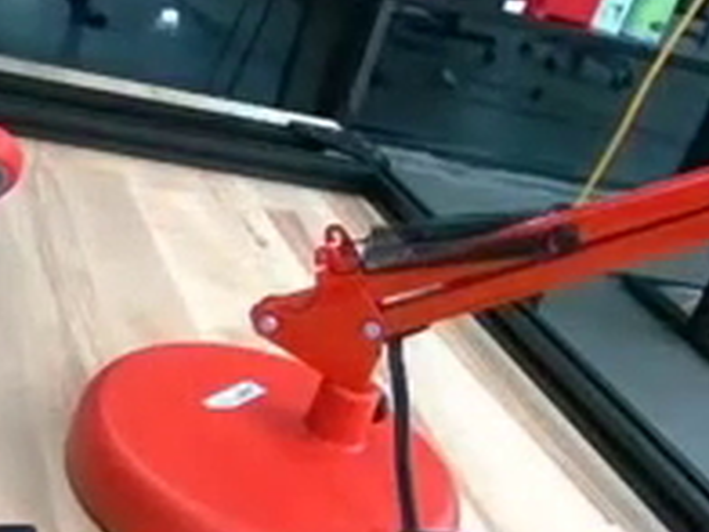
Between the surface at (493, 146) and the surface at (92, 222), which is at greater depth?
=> The surface at (493, 146).
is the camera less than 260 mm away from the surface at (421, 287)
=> nope
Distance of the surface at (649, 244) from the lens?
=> Roughly 409 mm from the viewpoint.
